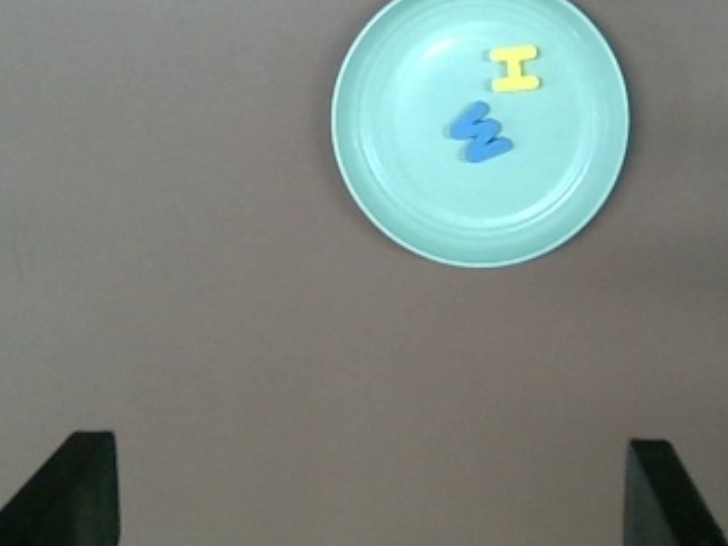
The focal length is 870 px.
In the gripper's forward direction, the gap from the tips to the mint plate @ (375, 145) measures 44.4 centimetres.
